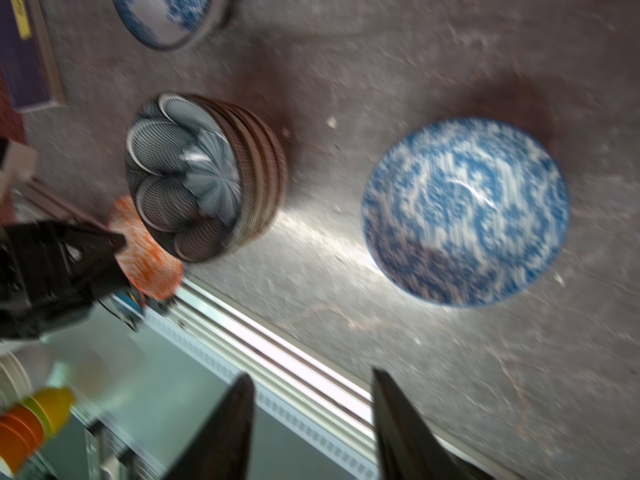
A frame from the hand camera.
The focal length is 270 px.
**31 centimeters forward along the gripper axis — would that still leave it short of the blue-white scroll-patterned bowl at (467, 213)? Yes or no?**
No

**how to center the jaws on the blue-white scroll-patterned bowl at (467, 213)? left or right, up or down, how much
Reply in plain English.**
Pointing the fingers straight at the blue-white scroll-patterned bowl at (467, 213) calls for a shift of 12.4 centimeters to the right and 0.7 centimeters up.

